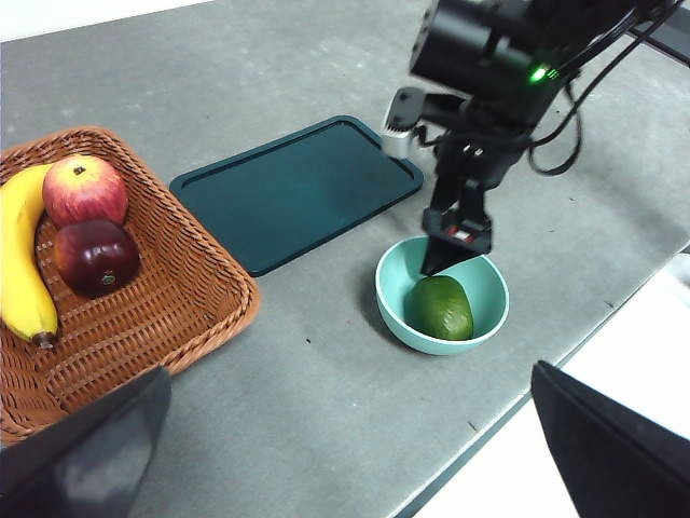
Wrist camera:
> Sweeping the banana closer to the dull green avocado: fingers go on which side of the banana, left or right, in the camera view?
[A] left [B] right
[A]
> For a viewer looking at a mirror reflection of this photo, which item sits on the right-hand side, the dull green avocado or the red apple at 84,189?
[A] the dull green avocado [B] the red apple
[B]
> With the gripper at the image centre, which of its sides is more likely to bump the banana, left or right?
[A] right [B] left
[B]
> Nudging the red apple sideways with fingers on its left side in the camera's view: toward the gripper or away from the gripper?
[A] toward the gripper [B] away from the gripper
[A]
> Which direction, right or left, would a camera pan that heads toward the glossy teal bowl at 478,274?
[A] left [B] right
[B]
> Cutting away the image from the top down, is the dull green avocado gone before the red apple?
[A] yes [B] no
[B]
